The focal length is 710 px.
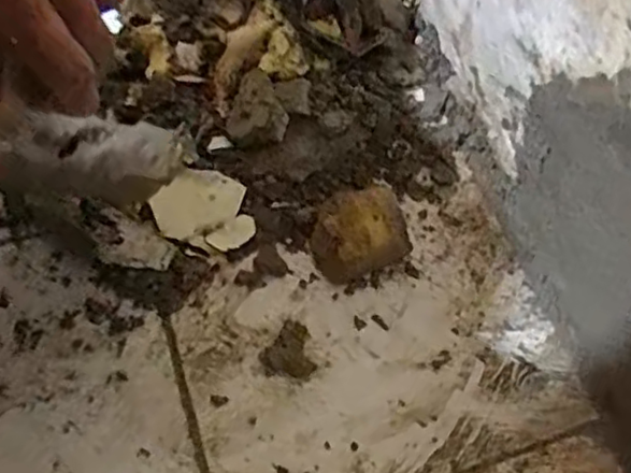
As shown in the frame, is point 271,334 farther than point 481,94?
No

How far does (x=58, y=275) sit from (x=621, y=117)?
449 mm

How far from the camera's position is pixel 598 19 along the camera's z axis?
1.441 feet

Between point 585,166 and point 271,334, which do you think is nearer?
point 585,166

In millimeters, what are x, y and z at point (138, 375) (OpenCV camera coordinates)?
(-137, 107, 559)

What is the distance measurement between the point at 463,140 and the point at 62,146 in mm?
478

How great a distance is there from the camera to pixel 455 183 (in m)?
0.65

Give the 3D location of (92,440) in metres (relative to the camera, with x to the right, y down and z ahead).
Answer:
(-0.163, 0.150, 0.534)

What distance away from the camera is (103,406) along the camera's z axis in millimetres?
546

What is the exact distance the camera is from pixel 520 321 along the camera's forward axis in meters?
0.59

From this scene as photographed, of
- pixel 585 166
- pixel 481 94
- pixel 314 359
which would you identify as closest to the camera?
pixel 585 166

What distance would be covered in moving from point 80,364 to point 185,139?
207mm

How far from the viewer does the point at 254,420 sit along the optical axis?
1.789ft

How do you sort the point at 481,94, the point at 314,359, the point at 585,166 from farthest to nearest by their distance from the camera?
the point at 481,94
the point at 314,359
the point at 585,166

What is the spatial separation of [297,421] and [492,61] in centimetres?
33.8

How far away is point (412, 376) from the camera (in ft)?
1.84

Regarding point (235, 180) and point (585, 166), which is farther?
point (235, 180)

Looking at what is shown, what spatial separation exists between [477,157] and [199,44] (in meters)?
0.28

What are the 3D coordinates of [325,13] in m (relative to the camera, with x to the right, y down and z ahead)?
(0.009, -0.209, 0.671)

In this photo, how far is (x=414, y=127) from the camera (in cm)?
67.3

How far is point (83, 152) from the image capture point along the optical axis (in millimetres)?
262

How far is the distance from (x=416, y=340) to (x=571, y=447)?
144 millimetres

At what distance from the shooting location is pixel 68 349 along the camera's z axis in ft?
1.87
